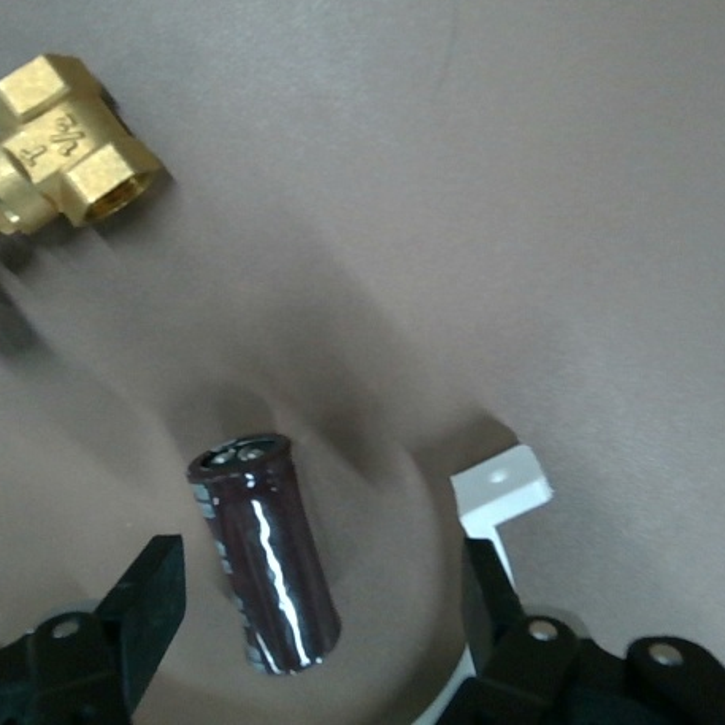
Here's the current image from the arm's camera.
In the camera's view, should the gripper head right or left to get from the electrolytic capacitor to the brass valve?
A. right
B. left
B
Were the photo reflected across its horizontal midline, where would the brass valve end up, left or right?
A. left
B. right
A
With a gradient filter shading the lower part of the frame, which of the electrolytic capacitor or the brass valve receives heavier shading?
A. the brass valve
B. the electrolytic capacitor
B
